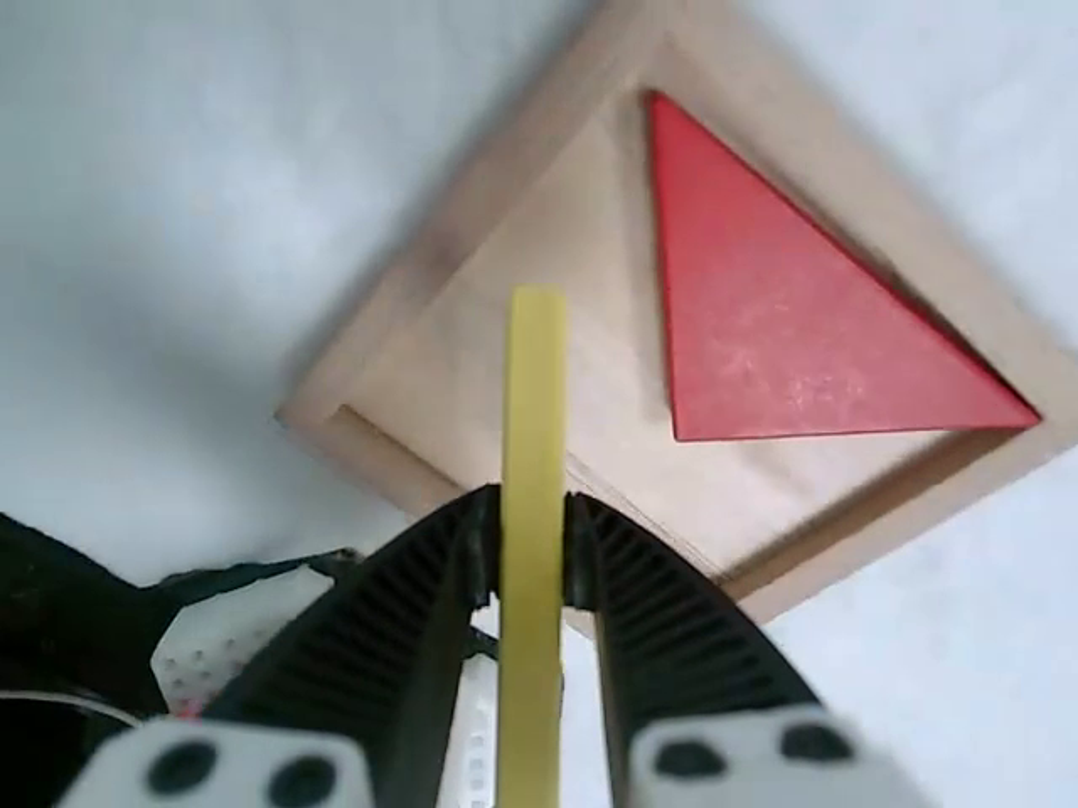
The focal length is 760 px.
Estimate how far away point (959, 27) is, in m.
0.119
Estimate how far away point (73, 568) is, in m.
0.206
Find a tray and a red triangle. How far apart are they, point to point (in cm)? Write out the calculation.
Tray: at (581, 202), depth ≈ 14.0 cm
Red triangle: at (775, 318), depth ≈ 14.2 cm
Offset in the image plane ≈ 4.2 cm
Depth offset = 14.2 - 14.0 = 0.2 cm
Straight-line distance = √(offset in the image plane² + depth offset²) = √(4.2² + 0.2²) = 4.2 cm
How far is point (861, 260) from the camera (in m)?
0.137
